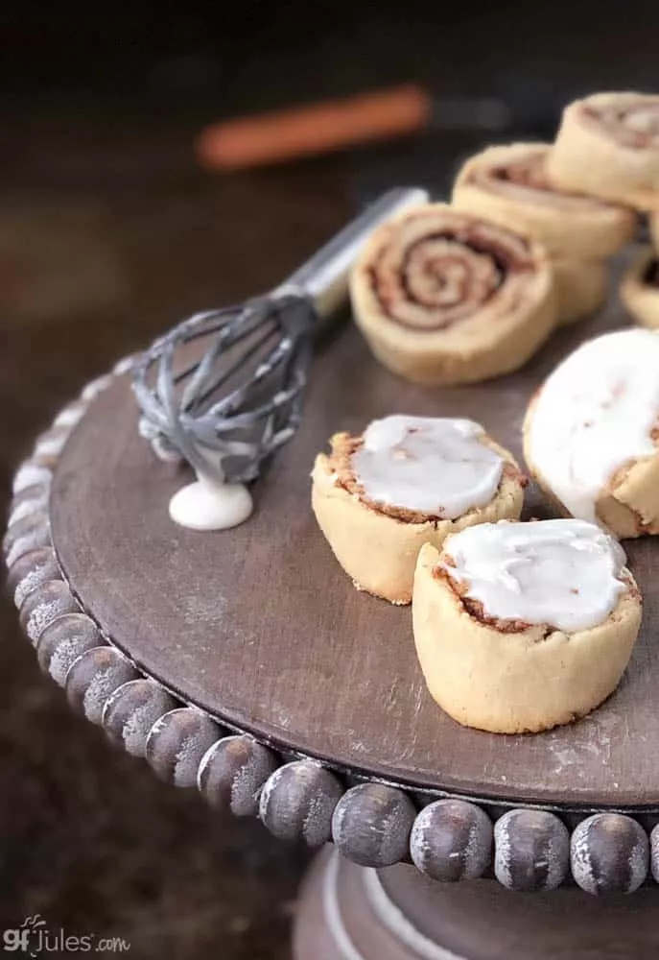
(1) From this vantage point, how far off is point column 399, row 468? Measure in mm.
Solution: roughly 503mm
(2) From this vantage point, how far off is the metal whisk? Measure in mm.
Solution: roughly 577mm
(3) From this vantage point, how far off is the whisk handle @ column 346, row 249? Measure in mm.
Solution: roughly 622mm
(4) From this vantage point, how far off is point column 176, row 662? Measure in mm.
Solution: roughly 475mm
